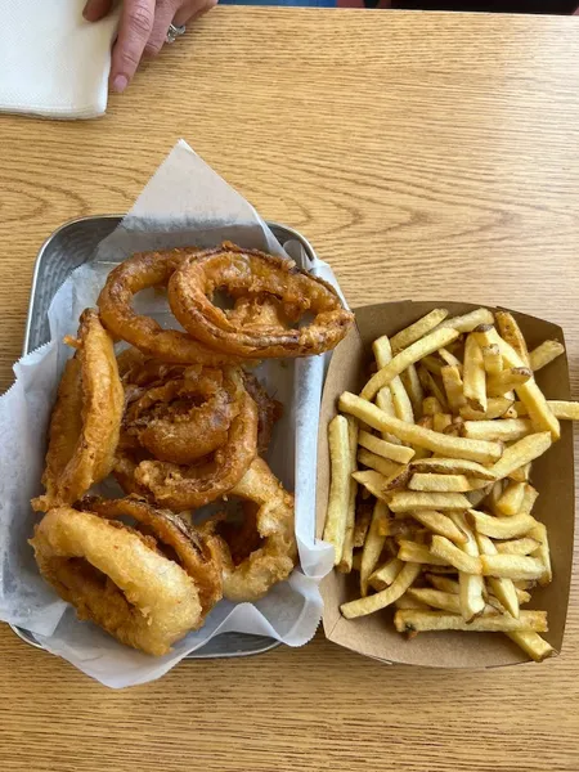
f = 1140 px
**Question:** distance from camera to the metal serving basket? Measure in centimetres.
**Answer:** Around 64.0 centimeters

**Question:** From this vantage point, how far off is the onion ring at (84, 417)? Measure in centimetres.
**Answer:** Around 59.3 centimeters

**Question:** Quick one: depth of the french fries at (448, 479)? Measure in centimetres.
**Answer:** Around 60.3 centimeters

